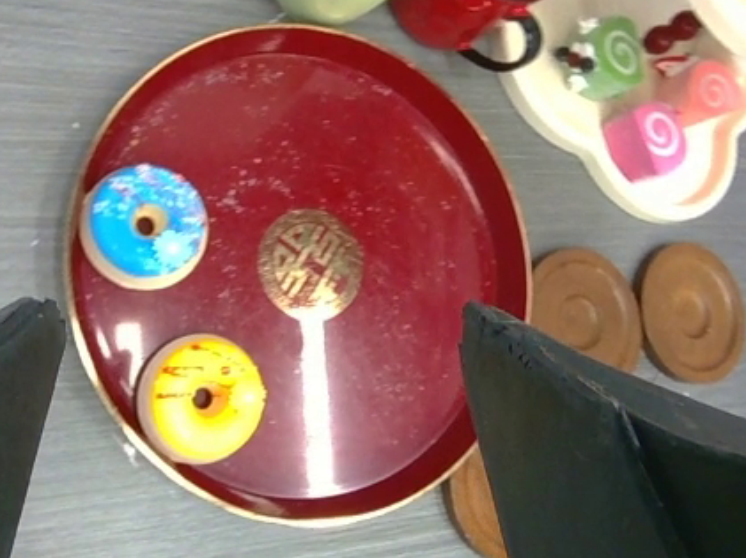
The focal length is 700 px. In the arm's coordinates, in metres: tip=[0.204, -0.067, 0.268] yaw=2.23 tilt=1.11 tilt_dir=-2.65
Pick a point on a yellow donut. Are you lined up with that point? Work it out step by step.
Yellow donut: pixel (202, 397)
Where the gripper would land if lowered straight down: (110, 351)
Gap right in the image ≈ 0.052 m
Gap up in the image ≈ -0.025 m
Image right, in the arm's axes = (cos(yaw), sin(yaw)) = (cos(2.23), sin(2.23)) = (-0.612, 0.790)
Image up, in the arm's axes = (-sin(yaw), cos(yaw)) = (-0.790, -0.612)
Move = gap right × image right + gap up × image up = 0.052 × (-0.612, 0.790) + (-0.025) × (-0.790, -0.612) = (-0.012, 0.056) m
New position = tip + move = (0.204, -0.067) + (-0.012, 0.056) = (0.192, -0.011) m
Length of the move = √((-0.012)² + 0.056²) = 0.057 m
Lined up (within 0.02 m)? 0.057 ≥ 0.02, so no
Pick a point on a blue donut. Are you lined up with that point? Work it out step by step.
Blue donut: pixel (144, 227)
Where the gripper would land if lowered straight down: (110, 351)
Gap right in the image ≈ 0.015 m
Gap up in the image ≈ 0.068 m
Image right, in the arm's axes = (cos(yaw), sin(yaw)) = (cos(2.23), sin(2.23)) = (-0.612, 0.790)
Image up, in the arm's axes = (-sin(yaw), cos(yaw)) = (-0.790, -0.612)
Move = gap right × image right + gap up × image up = 0.015 × (-0.612, 0.790) + 0.068 × (-0.790, -0.612) = (-0.063, -0.030) m
New position = tip + move = (0.204, -0.067) + (-0.063, -0.030) = (0.141, -0.097) m
Length of the move = √((-0.063)² + (-0.030)²) = 0.070 m
Lined up (within 0.02 m)? 0.070 ≥ 0.02, so no
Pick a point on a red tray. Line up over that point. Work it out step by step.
Red tray: pixel (413, 208)
Where the gripper would land if lowered straight down: (110, 351)
Gap right in the image ≈ 0.198 m
Gap up in the image ≈ 0.097 m
Image right, in the arm's axes = (cos(yaw), sin(yaw)) = (cos(2.23), sin(2.23)) = (-0.612, 0.790)
Image up, in the arm's axes = (-sin(yaw), cos(yaw)) = (-0.790, -0.612)
Move = gap right × image right + gap up × image up = 0.198 × (-0.612, 0.790) + 0.097 × (-0.790, -0.612) = (-0.198, 0.097) m
New position = tip + move = (0.204, -0.067) + (-0.198, 0.097) = (0.006, 0.030) m
Length of the move = √((-0.198)² + 0.097²) = 0.220 m
Lined up already (within 0.02 m)? 0.220 ≥ 0.02, so no
